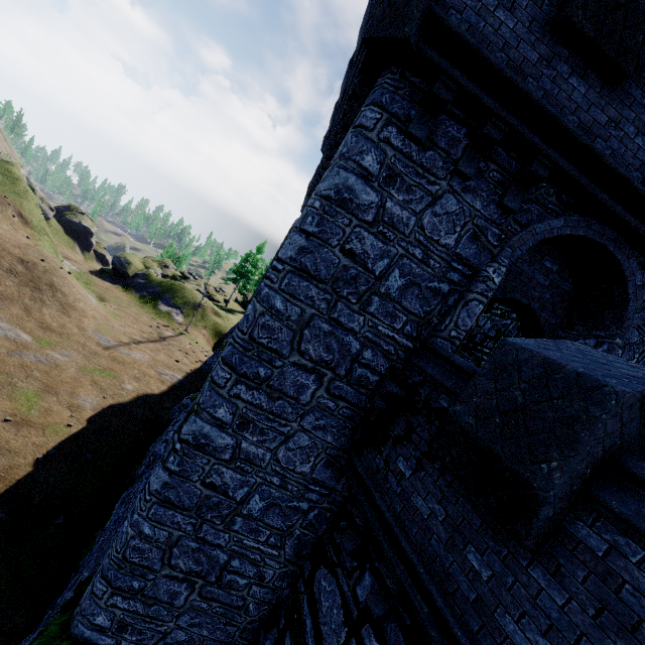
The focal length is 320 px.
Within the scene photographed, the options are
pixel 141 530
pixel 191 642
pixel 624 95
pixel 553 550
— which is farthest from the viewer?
pixel 191 642

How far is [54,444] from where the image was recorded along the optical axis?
1217 cm

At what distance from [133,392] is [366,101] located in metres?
18.1

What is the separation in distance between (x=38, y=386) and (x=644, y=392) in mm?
19430

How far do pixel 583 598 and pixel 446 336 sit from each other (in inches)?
143

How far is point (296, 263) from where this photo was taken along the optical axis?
5410 mm

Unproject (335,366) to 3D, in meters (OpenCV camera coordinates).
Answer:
(0.23, 0.79, 5.82)

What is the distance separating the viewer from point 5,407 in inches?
491

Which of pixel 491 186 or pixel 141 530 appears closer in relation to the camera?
pixel 491 186

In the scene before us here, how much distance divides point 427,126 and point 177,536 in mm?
8494

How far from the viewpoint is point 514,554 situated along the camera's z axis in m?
3.42

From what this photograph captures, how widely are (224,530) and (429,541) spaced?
13.3ft

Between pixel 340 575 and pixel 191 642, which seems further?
pixel 191 642

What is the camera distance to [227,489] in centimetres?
607

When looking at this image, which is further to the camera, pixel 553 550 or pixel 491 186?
pixel 491 186

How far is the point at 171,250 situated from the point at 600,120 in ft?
265

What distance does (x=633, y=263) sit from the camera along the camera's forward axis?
6004 mm

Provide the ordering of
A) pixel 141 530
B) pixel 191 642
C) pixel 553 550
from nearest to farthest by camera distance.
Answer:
pixel 553 550
pixel 141 530
pixel 191 642

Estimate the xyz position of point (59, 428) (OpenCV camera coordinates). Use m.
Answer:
(-10.54, 4.27, 12.95)

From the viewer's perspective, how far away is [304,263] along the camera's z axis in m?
5.41

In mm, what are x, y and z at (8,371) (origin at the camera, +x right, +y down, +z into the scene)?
(-13795, 2148, 14172)

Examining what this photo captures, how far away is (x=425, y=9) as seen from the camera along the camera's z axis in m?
4.39

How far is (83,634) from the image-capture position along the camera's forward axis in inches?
250
